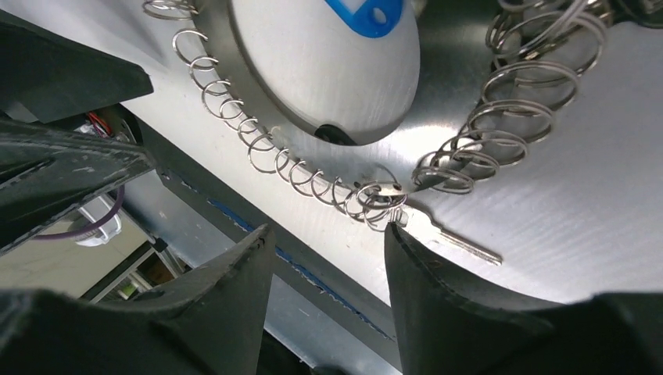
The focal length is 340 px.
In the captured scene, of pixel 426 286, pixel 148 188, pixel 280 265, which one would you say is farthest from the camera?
pixel 148 188

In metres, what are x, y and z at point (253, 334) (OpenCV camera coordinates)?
(-0.024, 0.047, 0.107)

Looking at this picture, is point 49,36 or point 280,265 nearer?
point 49,36

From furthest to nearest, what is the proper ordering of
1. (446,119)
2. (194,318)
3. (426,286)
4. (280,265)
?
(280,265)
(446,119)
(426,286)
(194,318)

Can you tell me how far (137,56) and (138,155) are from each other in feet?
0.373

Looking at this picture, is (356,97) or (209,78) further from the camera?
(209,78)

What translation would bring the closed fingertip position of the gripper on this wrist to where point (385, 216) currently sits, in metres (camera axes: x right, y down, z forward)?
(0.031, -0.003, 0.022)

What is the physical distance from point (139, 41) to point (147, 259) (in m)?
2.605

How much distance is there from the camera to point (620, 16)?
0.072 m

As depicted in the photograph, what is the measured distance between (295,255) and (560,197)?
22.2cm

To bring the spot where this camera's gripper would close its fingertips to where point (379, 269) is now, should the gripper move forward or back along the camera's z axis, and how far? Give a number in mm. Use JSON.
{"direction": "forward", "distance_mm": 67}

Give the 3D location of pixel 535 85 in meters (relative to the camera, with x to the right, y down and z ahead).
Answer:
(0.056, -0.027, 0.089)

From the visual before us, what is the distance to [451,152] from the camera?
0.120 metres

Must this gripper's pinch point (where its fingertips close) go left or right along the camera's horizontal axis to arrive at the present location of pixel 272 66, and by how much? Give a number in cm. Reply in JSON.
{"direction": "left", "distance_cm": 2.3}

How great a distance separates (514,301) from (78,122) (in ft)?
1.380

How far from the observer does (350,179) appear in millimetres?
166

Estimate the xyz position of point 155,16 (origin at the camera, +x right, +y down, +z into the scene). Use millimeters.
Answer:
(-86, -85, 166)

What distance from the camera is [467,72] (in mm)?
97

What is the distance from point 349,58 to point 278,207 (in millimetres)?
145

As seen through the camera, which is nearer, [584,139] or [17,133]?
[584,139]

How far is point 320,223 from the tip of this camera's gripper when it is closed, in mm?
72

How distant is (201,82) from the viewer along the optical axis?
7.51 inches

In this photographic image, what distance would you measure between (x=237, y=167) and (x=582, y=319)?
22.7 cm

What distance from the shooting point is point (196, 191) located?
33.8 cm

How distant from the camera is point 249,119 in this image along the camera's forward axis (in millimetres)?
179

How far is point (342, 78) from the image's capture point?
0.423ft

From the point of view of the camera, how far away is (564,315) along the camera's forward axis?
0.125 feet
